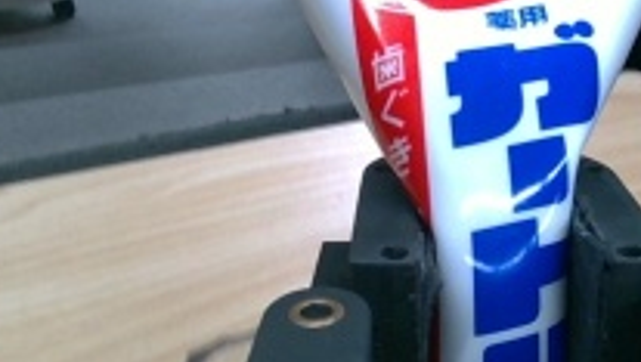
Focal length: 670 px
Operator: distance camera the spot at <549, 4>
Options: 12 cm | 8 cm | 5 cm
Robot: 8 cm
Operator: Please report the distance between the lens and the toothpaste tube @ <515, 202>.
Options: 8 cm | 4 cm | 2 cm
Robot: 8 cm
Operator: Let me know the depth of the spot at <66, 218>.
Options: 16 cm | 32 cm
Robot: 32 cm
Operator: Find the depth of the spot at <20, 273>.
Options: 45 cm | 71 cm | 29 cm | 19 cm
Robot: 29 cm
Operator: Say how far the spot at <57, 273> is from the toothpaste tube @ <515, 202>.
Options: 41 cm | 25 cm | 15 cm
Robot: 25 cm
